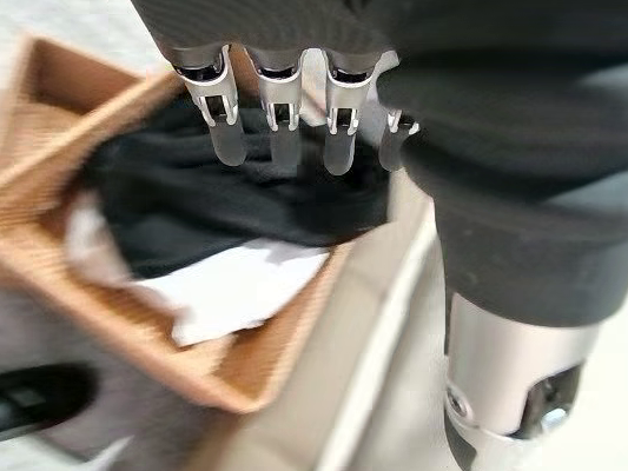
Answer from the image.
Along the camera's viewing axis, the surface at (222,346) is 41.9 cm out.
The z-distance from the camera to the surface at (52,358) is 42.9 cm.
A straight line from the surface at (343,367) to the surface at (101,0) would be 66.8 cm long.
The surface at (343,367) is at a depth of 38.1 cm.
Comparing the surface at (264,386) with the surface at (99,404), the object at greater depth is the surface at (99,404).
